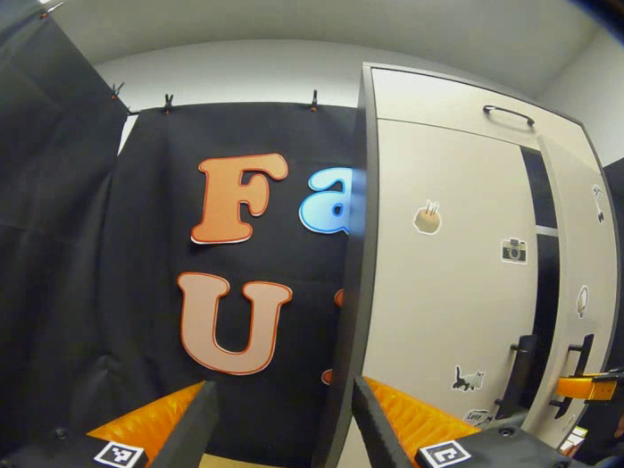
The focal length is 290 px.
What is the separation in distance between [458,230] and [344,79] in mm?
1778

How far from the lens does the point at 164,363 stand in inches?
28.02

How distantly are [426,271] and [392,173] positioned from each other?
6.25 inches

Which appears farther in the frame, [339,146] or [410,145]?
[339,146]

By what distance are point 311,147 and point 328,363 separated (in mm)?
766

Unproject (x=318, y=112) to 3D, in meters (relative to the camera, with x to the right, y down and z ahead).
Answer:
(0.032, -0.498, 0.944)

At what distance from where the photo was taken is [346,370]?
342mm

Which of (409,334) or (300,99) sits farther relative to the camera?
(300,99)

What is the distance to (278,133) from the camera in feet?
3.007

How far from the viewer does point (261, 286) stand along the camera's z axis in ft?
2.586

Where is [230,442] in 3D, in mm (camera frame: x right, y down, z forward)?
(-252, 793, 686)

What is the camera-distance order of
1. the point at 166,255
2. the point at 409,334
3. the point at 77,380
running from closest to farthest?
1. the point at 409,334
2. the point at 77,380
3. the point at 166,255

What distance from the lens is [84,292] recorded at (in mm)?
593

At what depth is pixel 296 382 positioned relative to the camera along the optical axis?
73.3cm

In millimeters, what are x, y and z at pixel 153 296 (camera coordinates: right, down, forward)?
(-480, 211, 751)

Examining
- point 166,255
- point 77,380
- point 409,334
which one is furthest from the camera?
point 166,255

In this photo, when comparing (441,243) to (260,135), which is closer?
(441,243)

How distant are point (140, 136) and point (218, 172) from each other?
0.369 meters

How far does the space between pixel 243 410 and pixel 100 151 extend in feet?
3.403

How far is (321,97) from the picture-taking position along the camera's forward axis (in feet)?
3.266

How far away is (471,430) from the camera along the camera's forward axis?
2.88 inches

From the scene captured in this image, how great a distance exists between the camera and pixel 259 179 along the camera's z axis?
86.6 cm

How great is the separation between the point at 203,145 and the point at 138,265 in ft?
1.660
